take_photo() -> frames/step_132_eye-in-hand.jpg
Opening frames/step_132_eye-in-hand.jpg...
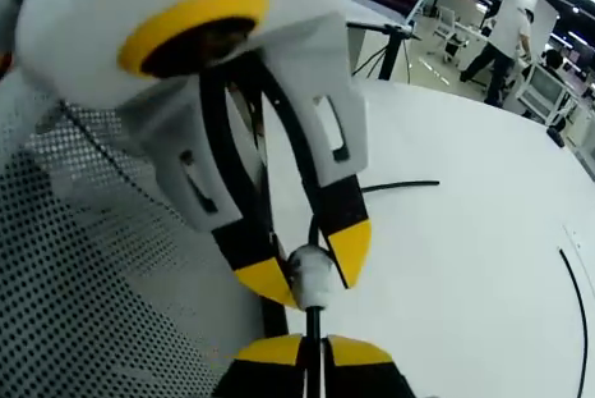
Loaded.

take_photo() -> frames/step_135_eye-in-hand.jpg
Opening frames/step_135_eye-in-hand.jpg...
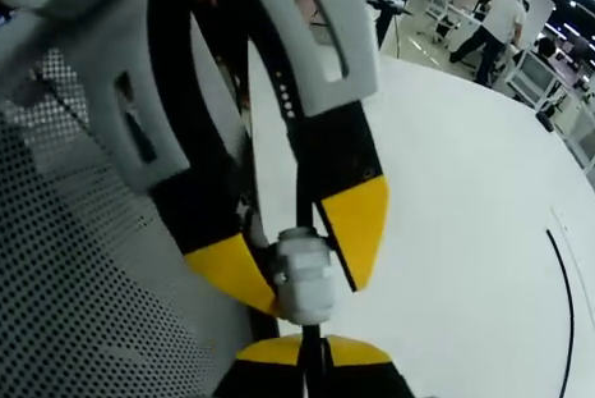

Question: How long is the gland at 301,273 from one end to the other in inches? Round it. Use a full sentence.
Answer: From one end to the other, the gland at 301,273 is roughly 1 inch.

